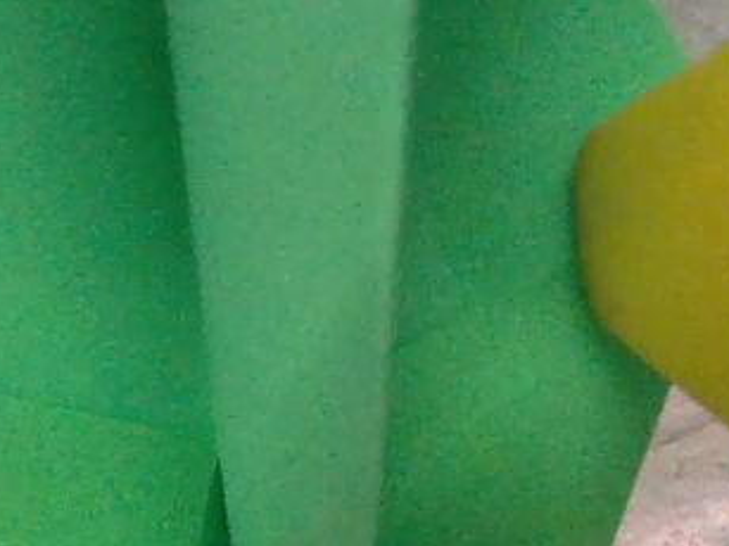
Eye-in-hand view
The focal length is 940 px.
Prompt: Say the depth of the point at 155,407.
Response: 3.5in

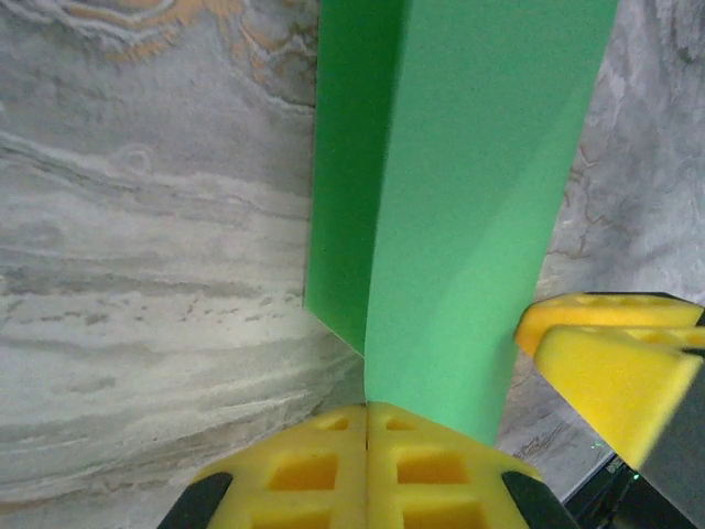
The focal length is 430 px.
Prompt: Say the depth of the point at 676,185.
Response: 8.8in

